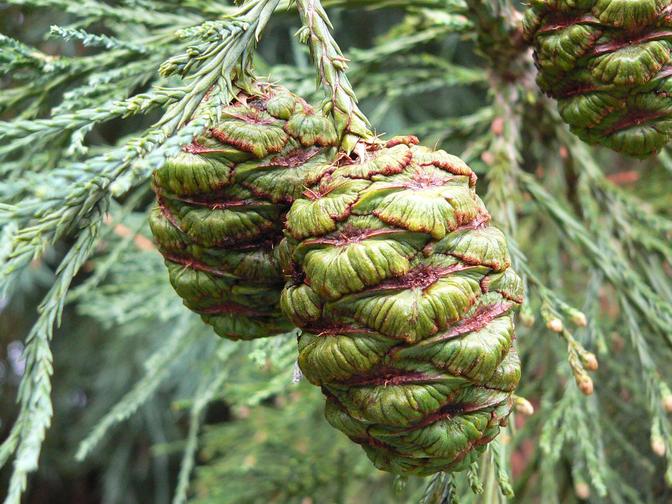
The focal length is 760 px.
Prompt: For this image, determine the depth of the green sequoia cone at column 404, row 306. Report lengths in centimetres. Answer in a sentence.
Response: Judging by eye, the green sequoia cone at column 404, row 306 is 12.8cm from the camera.

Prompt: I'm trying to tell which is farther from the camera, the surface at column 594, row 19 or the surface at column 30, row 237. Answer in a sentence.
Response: Comparing the surface at column 594, row 19 with the surface at column 30, row 237, the object at greater depth is the surface at column 594, row 19.

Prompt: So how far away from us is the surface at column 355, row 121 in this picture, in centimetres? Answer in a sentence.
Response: The surface at column 355, row 121 has a depth from the camera of 14.9cm.

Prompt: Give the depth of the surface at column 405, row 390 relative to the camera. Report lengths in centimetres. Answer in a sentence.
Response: The surface at column 405, row 390 is at a depth of 13.0cm.

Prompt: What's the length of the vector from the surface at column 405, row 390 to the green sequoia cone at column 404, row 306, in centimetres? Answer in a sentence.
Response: A string stretched from the surface at column 405, row 390 to the green sequoia cone at column 404, row 306 would measure 1.5cm.

